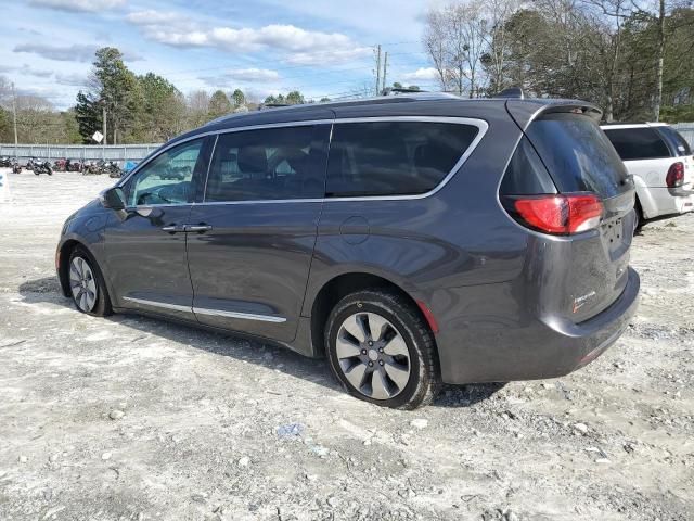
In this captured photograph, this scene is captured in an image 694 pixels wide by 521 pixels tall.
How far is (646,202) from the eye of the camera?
9.39m

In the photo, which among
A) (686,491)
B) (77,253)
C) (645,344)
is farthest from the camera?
(77,253)

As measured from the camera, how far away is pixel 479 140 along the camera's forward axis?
3283 millimetres

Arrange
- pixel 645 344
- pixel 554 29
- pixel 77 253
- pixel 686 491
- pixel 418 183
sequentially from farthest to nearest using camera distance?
pixel 554 29, pixel 77 253, pixel 645 344, pixel 418 183, pixel 686 491

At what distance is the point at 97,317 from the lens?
18.7 ft

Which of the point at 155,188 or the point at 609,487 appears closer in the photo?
the point at 609,487

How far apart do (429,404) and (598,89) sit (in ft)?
133

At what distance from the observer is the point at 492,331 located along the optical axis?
3.21 metres

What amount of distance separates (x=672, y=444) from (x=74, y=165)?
49.1m

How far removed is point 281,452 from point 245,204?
1753mm

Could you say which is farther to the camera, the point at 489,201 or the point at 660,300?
the point at 660,300

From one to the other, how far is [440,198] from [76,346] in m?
3.31

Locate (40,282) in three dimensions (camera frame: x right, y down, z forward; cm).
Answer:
(-365, 26, 723)

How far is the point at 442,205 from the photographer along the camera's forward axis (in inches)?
130

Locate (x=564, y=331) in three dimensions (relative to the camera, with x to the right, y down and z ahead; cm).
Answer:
(112, 37, 312)

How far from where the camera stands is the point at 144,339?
201 inches

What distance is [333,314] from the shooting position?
12.5ft

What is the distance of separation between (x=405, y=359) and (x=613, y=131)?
25.0 feet

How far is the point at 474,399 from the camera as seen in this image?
3857 millimetres

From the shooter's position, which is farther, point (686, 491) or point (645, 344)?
point (645, 344)

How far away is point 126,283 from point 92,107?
82.6 meters

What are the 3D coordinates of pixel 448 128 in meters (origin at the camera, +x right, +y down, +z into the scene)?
(0.57, -0.74, 3.41)

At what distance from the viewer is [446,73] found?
4894 centimetres
